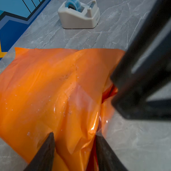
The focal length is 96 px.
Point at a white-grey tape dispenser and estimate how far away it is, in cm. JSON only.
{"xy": [78, 16], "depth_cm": 26.2}
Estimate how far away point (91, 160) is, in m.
0.082
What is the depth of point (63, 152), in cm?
8.3
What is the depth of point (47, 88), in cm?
12.5
